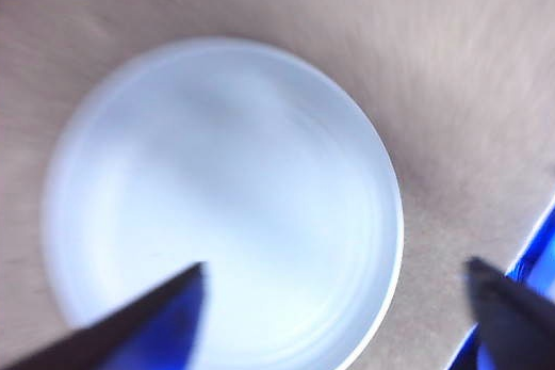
How far is the plate at (223, 220) from my fingertips? (Unit: millimeters) Tell me briefly. Answer: Around 167 mm, I'd say.
